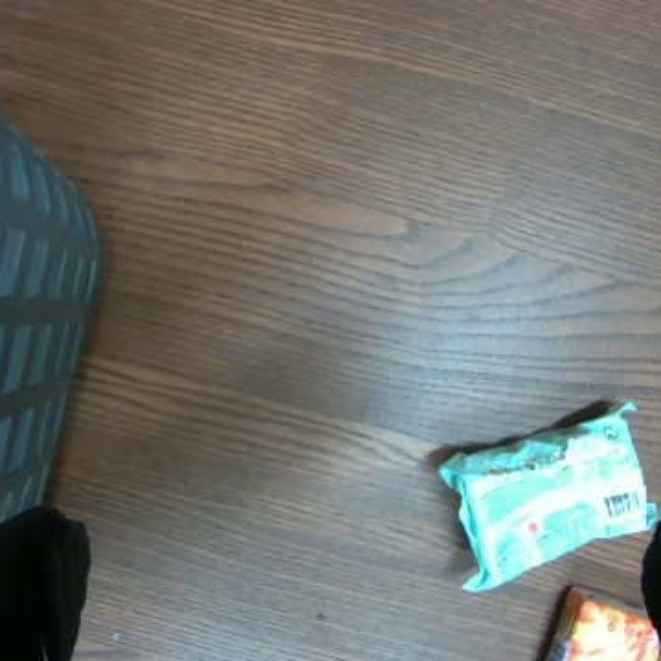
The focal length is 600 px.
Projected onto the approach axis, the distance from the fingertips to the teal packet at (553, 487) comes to 19.1 cm.
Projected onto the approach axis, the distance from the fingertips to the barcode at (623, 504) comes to 19.4 cm.
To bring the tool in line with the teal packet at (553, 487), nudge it right.
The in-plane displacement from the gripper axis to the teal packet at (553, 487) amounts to 10.7 cm to the right and 15.3 cm down.
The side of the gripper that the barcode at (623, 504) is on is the right.
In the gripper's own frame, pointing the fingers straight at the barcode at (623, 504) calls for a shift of 15.1 cm to the right and 16.8 cm down.
